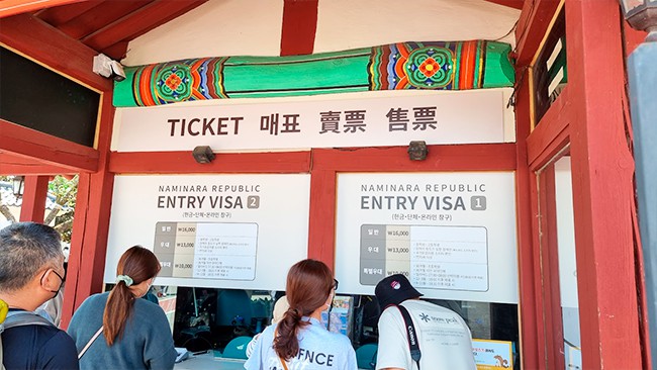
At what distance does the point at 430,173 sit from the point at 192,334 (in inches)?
70.8

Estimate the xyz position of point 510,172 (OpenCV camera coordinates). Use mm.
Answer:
(1000, -69, 2410)

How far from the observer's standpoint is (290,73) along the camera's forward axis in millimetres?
2641

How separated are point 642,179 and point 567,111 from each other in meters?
1.02

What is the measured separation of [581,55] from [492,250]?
1.35m

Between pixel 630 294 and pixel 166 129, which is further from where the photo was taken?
pixel 166 129

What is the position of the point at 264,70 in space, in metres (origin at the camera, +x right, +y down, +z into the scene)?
(-0.39, -0.70, 2.68)

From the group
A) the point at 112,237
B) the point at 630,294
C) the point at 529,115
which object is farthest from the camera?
the point at 112,237

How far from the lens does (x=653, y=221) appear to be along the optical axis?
64 cm

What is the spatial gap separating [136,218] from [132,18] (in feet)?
4.37

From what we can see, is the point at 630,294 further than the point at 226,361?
No

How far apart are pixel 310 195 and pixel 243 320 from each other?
90cm

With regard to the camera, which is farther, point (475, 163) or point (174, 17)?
point (174, 17)

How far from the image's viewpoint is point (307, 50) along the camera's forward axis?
9.33 feet

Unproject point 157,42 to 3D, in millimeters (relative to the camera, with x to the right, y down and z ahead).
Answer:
(-1215, -1007, 3119)

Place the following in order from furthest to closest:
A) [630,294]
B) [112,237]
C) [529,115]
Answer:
[112,237], [529,115], [630,294]

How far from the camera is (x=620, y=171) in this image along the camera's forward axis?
1139mm

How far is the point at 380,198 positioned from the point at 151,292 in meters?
1.60

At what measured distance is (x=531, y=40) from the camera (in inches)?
83.0

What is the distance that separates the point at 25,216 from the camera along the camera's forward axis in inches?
155

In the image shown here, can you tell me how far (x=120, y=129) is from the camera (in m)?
3.03

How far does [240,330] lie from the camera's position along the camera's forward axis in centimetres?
276

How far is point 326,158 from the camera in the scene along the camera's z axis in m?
2.64
